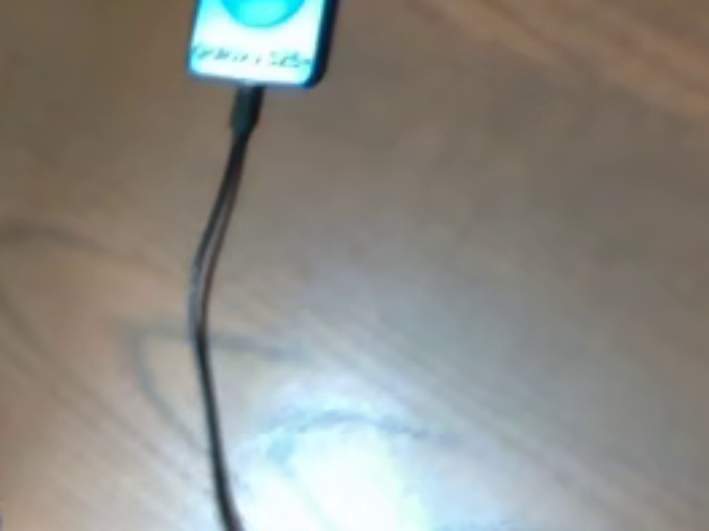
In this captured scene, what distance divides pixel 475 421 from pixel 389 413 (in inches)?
1.66

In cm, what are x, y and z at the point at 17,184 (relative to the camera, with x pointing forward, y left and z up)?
(50.1, 19.1, 4.7)

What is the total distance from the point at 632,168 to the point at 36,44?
337 millimetres

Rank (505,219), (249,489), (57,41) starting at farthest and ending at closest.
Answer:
(57,41) > (249,489) > (505,219)

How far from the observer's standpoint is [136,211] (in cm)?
47.7

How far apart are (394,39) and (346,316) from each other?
14.0cm

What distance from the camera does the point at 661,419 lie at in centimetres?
39.2

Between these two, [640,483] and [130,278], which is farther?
[130,278]

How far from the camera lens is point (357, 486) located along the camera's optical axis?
436 mm

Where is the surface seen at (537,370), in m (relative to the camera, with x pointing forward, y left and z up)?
(0.409, -0.085, -0.048)

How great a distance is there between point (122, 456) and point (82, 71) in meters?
0.212

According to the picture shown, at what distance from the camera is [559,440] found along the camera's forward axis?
1.331ft

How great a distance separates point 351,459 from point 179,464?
0.094 m

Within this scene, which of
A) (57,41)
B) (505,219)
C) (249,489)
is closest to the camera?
(505,219)

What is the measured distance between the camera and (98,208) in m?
0.484

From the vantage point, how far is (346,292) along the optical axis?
438mm

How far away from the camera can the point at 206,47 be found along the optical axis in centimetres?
45.5

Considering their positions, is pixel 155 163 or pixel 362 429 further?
pixel 155 163

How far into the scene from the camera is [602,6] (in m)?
0.399

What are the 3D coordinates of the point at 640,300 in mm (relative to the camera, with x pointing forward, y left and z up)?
(394, -130, -15)

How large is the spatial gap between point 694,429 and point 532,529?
0.283 ft

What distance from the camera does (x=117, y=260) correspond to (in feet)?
1.575
